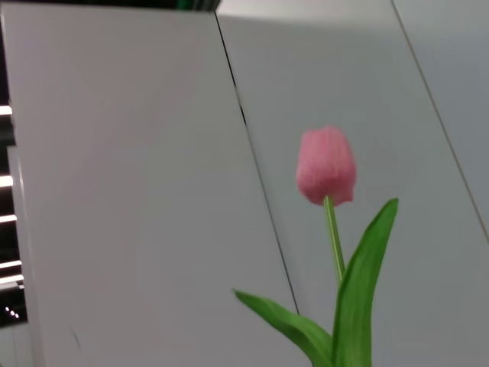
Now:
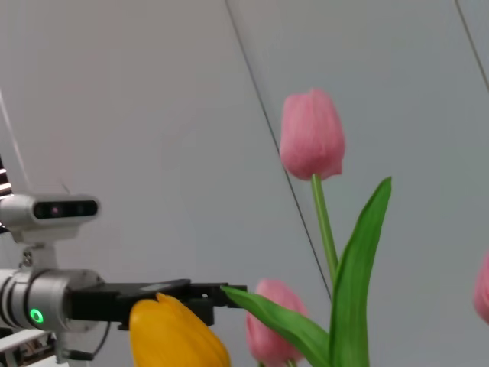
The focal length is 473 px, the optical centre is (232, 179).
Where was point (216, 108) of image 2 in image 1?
[238, 268]
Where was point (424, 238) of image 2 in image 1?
out of view
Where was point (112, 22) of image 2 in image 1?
[146, 182]
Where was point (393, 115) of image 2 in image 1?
[418, 305]
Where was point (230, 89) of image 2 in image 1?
[253, 249]
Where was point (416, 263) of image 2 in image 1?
out of view
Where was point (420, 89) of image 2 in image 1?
[445, 284]
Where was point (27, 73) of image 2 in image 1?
[59, 227]
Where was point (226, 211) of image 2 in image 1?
out of view
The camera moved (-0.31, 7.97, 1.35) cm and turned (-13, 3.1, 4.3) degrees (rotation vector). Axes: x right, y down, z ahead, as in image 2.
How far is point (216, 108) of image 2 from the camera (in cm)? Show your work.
In image 1: (238, 268)
Lens distortion: small
Without the rotation = (238, 268) rotated by (13, -3.1, -4.3) degrees = (215, 160)
Disparity in y = 160 - 108 = 52 px
Pixels from centre = 160 - 179 = -19 px
Depth = (focal length × move down - pixels from centre × move ahead) / disparity = (473 × 7.97 - (-19) × 1.35) / 52 = (3769.81 - (-25.65)) / 52 = 3795.46 / 52 = 73.0 cm
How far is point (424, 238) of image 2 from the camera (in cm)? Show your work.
In image 1: out of view, so can't triangulate
Estimated depth ≈ 59.1 cm
